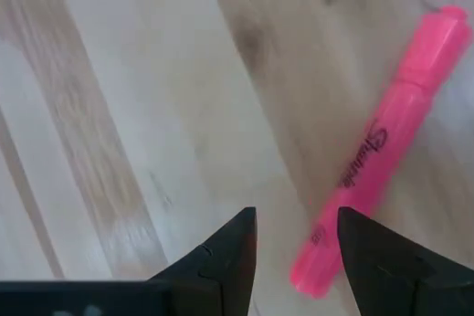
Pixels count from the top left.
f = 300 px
<question>Aligning with the pink Sharpie highlighter. Lateral correction? Vertical correction in cm?</question>
<answer>right 5.1 centimeters, up 6.0 centimeters</answer>
<question>How far should the end effector advance along its axis to be level with the pink Sharpie highlighter in cm?</question>
<answer>1.9 centimeters</answer>
